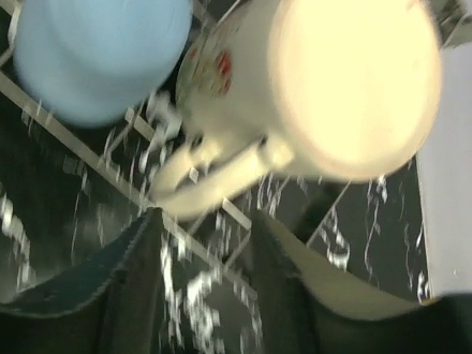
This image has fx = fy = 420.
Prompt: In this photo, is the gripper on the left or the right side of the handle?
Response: left

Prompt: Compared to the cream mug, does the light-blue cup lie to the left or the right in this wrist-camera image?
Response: left

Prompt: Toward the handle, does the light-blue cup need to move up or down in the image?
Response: down

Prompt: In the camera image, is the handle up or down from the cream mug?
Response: down

